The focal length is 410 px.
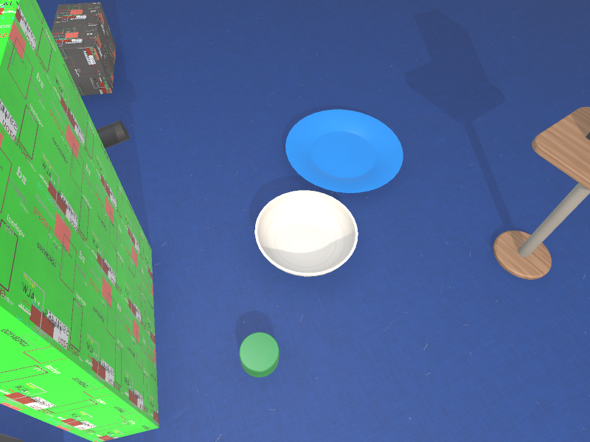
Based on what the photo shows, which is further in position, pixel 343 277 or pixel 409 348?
pixel 343 277

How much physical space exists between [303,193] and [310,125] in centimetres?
14.8

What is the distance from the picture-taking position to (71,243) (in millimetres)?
247

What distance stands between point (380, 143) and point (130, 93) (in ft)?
1.337

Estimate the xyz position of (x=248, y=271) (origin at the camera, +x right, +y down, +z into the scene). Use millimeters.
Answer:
(-54, 60, 485)

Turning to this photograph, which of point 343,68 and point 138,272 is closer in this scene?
point 138,272

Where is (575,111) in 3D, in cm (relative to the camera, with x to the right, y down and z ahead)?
(27.7, -10.8, 40.5)

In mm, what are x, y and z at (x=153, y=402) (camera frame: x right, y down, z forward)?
(-131, 168, 380)

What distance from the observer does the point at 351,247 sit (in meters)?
0.481

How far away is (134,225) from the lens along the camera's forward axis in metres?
0.426

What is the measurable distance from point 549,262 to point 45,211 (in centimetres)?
52.7

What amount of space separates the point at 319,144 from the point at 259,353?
327 mm

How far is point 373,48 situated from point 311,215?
1.373 feet

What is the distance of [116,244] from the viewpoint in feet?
1.129

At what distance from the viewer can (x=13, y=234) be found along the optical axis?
18.1 centimetres

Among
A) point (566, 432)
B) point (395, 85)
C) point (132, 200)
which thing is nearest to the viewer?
point (566, 432)

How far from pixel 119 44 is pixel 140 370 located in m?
0.626

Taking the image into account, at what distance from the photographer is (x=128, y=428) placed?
35.9 cm

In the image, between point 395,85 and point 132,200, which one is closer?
point 132,200

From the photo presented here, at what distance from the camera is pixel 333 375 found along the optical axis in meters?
0.418

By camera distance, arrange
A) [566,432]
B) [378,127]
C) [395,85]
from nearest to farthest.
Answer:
1. [566,432]
2. [378,127]
3. [395,85]

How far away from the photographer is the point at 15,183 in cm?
19.1

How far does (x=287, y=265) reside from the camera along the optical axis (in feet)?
1.578
